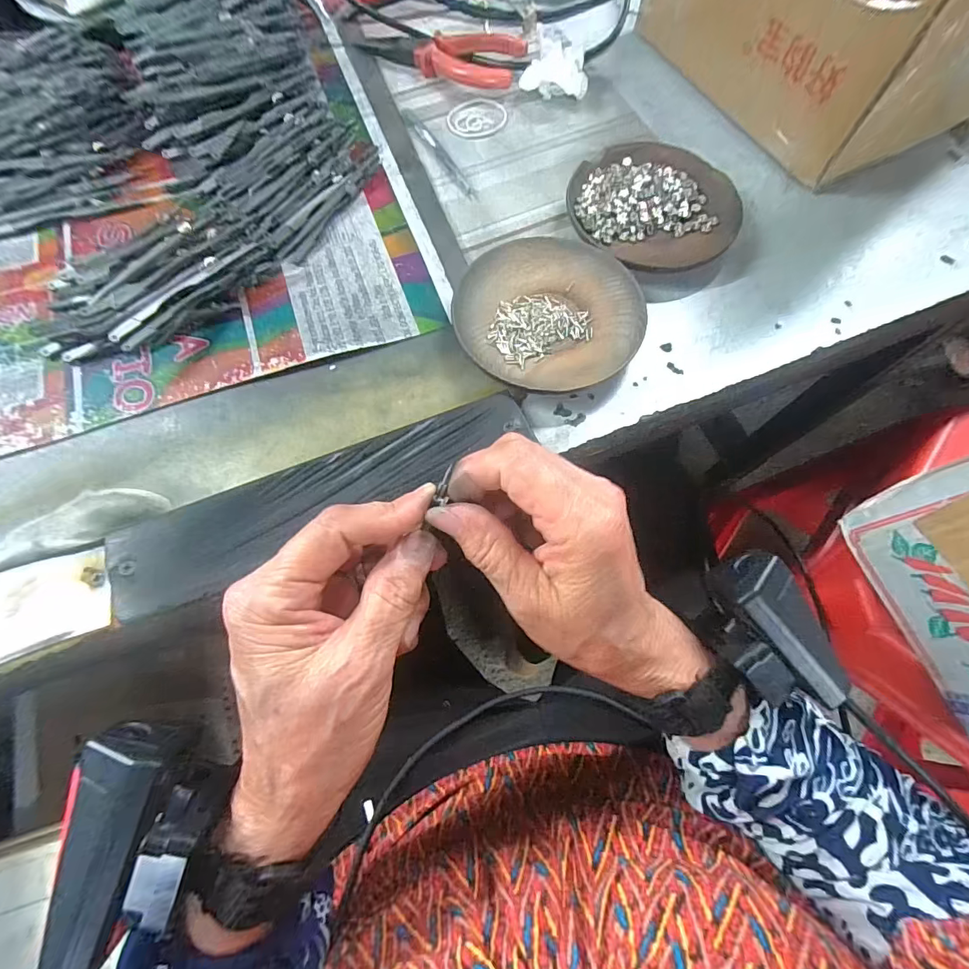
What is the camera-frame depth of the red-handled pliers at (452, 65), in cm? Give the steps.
Edges: (353, 44), (525, 57)
Real size across the line of sight: about 14.2 cm
Size in pixels = sqrt((525 - 353)^2 + (57 - 44)^2) = 172 px
Focal length: about 450 px
Depth = focal length * real size / size in pixels = 450 * 14.2 / 172 = 37.2 cm
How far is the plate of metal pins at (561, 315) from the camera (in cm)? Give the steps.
Edges: (451, 316), (648, 316)
Real size across the line of sight: about 12.4 cm
Size in pixels = 648 - 451 = 197 px
Depth = focal length * real size / size in pixels = 450 * 12.4 / 197 = 28.3 cm
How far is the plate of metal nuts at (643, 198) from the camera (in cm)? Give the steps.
Edges: (566, 206), (742, 206)
Real size across the line of sight: about 12.3 cm
Size in pixels = 742 - 566 = 176 px
Depth = focal length * real size / size in pixels = 450 * 12.3 / 176 = 31.4 cm
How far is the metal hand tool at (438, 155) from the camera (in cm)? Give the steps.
Edges: (403, 110), (475, 195)
Real size across the line of sight: about 8.5 cm
Size in pixels = sqrt((475 - 403)^2 + (195 - 110)^2) = 111 px
Depth = focal length * real size / size in pixels = 450 * 8.5 / 111 = 34.5 cm
